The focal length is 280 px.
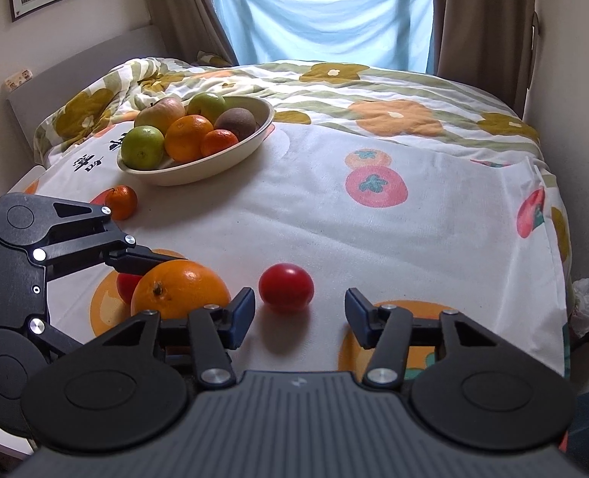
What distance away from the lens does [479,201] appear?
222 millimetres

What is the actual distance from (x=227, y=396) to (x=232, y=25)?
6.446 feet

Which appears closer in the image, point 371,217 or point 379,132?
point 371,217

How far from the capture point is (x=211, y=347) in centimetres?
7.4

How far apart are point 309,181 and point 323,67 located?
1.100 metres

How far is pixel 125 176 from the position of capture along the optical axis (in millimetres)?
318

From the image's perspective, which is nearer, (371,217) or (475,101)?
(371,217)

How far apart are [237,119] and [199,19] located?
67.13 inches

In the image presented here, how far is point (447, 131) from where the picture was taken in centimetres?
66.8

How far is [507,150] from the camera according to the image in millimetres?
554

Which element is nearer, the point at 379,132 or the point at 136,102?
the point at 379,132

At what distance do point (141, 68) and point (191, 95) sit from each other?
0.316 metres

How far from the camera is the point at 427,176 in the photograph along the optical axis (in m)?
0.254

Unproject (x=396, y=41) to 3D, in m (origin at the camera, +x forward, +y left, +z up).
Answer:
(1.163, -0.543, 1.044)

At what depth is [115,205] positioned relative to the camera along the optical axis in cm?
24.0

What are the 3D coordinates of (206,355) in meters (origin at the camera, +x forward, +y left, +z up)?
(0.068, 0.023, -0.031)

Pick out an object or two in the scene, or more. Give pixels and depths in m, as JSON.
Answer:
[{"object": "smooth red tomato", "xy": [287, 292], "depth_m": 0.160}]

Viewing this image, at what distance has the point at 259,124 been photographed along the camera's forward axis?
322 mm
